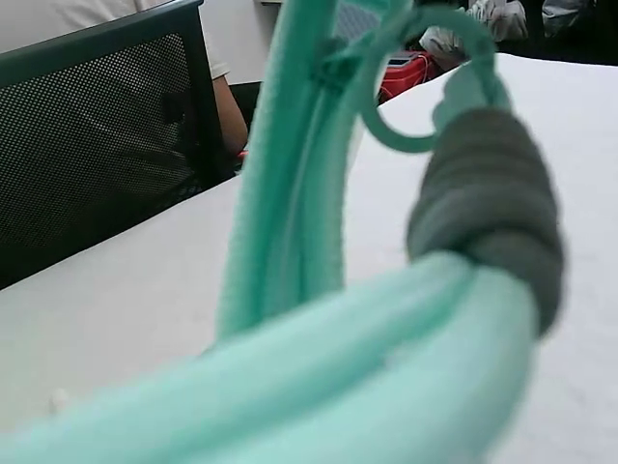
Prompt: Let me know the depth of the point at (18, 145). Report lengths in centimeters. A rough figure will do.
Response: The point at (18, 145) has a depth from the camera of 50 cm.

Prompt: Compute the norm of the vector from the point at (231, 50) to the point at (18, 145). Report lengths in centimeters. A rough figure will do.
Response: The segment joining the point at (231, 50) and the point at (18, 145) has a length of 189 cm.

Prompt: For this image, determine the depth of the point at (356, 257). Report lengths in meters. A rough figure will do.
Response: The point at (356, 257) is at a depth of 0.33 m.

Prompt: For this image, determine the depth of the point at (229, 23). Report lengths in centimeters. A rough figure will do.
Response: From the lens, the point at (229, 23) is about 216 cm away.

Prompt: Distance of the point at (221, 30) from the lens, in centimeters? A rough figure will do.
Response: The estimated depth of the point at (221, 30) from the camera is 215 cm.

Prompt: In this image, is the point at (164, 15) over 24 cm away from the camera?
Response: yes

